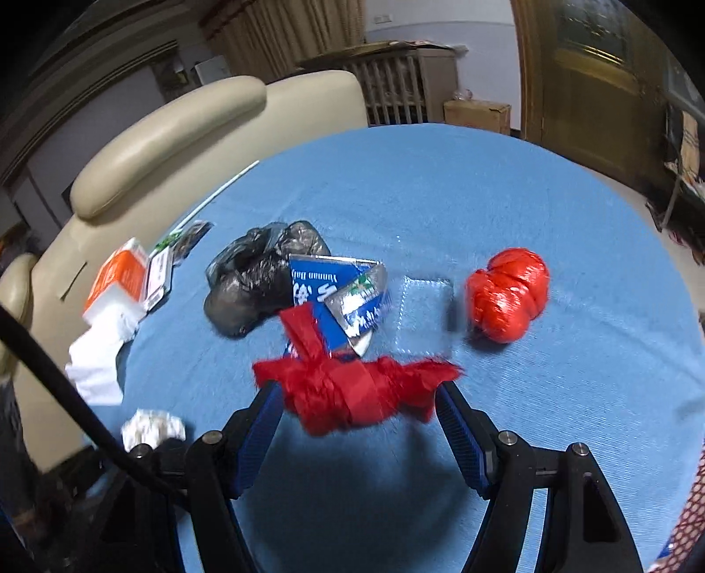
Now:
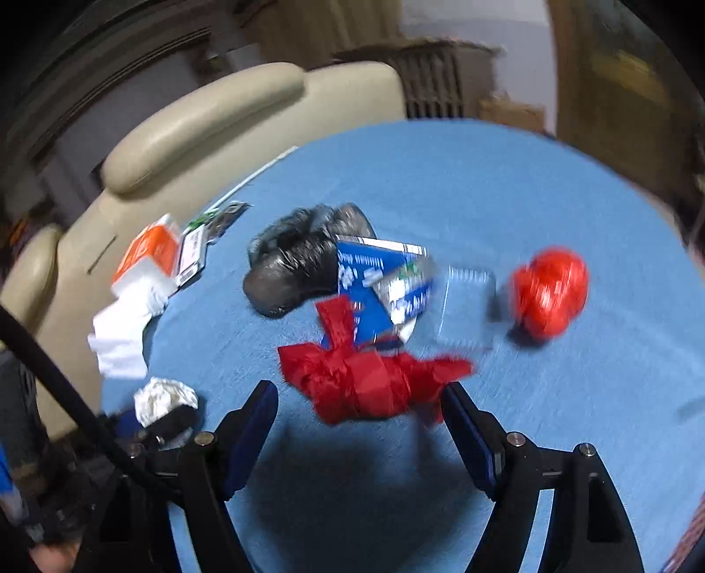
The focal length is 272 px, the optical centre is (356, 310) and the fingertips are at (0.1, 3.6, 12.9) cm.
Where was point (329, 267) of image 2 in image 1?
[284, 285]
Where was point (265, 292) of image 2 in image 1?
[225, 314]
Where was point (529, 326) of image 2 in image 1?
[487, 331]
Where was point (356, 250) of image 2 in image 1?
[308, 267]
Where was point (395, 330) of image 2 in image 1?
[350, 344]
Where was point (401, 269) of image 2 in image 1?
[353, 283]
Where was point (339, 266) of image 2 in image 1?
[293, 284]
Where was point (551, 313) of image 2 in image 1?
[509, 315]
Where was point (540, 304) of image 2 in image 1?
[497, 308]
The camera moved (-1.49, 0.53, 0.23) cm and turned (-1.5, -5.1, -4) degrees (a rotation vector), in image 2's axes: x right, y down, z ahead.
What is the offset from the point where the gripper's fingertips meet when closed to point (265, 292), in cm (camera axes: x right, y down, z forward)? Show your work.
Match in image 1: (225, 314)
Lens distortion: too large to triangulate
Depth ≈ 20.6 cm
Right of the camera ≈ -7.2 cm
Down from the camera ≈ -1.4 cm
From the fingertips = (right, down, depth) − fingertips = (-7.2, -1.4, 20.6) − (0.1, 3.6, 12.9) = (-7.3, -5.0, 7.7) cm
Would closing now pinch that exact spot? no
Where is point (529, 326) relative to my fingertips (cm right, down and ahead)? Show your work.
Match in image 1: (487, 331)
Lens distortion: too large to triangulate
Depth ≈ 14.3 cm
Right of the camera ≈ 10.7 cm
Down from the camera ≈ 1.0 cm
From the fingertips = (right, down, depth) − fingertips = (10.7, 1.0, 14.3) − (0.1, 3.6, 12.9) = (10.6, -2.6, 1.4) cm
Would closing now pinch that exact spot? no
